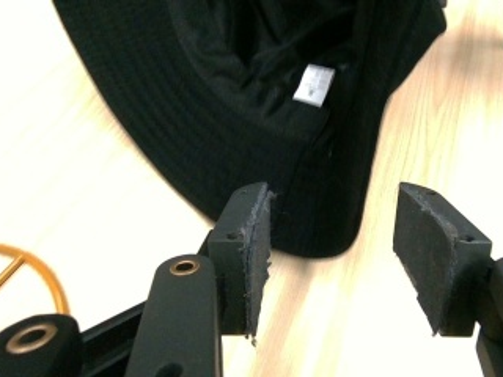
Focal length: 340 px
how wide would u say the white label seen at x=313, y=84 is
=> 2.6 centimetres
